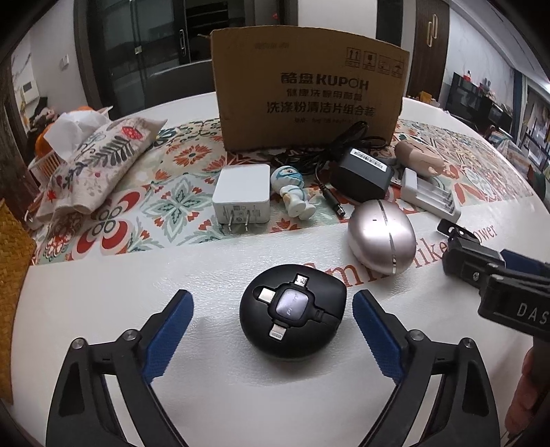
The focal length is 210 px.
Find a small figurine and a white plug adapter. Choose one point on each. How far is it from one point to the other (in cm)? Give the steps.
Small figurine: at (287, 182), depth: about 16.5 cm
White plug adapter: at (243, 186), depth: about 16.2 cm
Difference across the image: about 3.5 cm
Depth difference = 16.5 - 16.2 = 0.3 cm
Distance = sqrt(difference across the image^2 + depth difference^2) = sqrt(3.5^2 + 0.3^2) = 3.5 cm
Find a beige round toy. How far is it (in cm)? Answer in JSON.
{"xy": [419, 157], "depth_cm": 18.5}
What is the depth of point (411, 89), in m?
1.802
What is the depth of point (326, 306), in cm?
9.7
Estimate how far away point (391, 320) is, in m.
0.077
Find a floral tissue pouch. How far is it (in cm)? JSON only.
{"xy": [98, 165], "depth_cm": 17.4}
